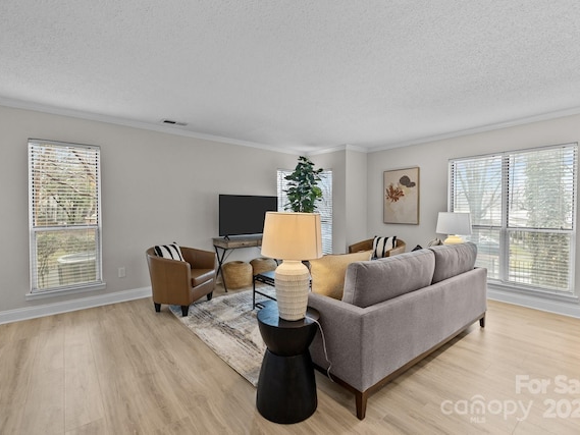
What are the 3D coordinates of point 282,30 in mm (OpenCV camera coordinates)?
(-46, -1240, 1957)

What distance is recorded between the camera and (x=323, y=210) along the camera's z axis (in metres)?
6.01

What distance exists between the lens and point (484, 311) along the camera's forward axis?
3136 mm

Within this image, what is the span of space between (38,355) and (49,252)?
1409 millimetres

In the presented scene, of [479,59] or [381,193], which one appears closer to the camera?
[479,59]

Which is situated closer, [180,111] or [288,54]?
[288,54]

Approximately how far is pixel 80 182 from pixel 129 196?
573mm

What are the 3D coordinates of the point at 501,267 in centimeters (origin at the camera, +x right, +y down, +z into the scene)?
(293, 69, 406)

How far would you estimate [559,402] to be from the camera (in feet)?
6.41

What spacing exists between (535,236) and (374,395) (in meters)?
3.24

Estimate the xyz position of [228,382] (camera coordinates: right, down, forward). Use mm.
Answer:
(-451, 1221, 2195)

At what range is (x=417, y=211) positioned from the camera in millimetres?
4977

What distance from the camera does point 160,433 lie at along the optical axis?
1.71m

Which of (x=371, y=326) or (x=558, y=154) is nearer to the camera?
(x=371, y=326)

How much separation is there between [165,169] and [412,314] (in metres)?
3.79

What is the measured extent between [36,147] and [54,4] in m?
2.36

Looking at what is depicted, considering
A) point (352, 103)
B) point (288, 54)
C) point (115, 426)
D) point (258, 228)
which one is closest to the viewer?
point (115, 426)

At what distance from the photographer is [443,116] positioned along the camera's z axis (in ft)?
12.2

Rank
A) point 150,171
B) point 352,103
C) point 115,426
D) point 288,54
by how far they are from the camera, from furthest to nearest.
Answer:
point 150,171 > point 352,103 > point 288,54 > point 115,426

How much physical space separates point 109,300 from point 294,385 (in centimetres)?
321

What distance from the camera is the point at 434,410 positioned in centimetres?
188

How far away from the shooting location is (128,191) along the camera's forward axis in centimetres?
408

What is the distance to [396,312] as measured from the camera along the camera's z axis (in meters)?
1.99
